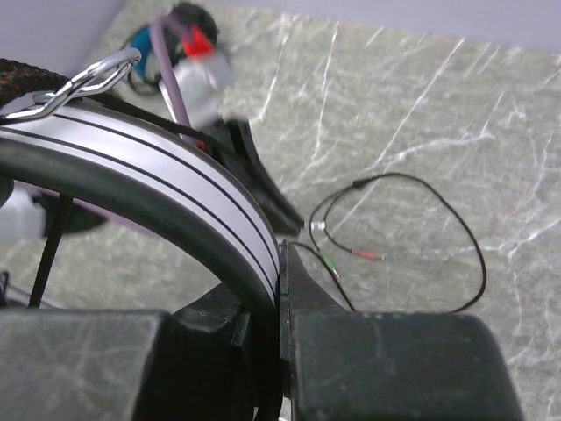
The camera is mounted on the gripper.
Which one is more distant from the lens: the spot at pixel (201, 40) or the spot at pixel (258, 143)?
the spot at pixel (258, 143)
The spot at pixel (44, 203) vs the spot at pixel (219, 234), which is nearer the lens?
the spot at pixel (219, 234)
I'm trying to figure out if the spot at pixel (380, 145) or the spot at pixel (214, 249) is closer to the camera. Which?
the spot at pixel (214, 249)
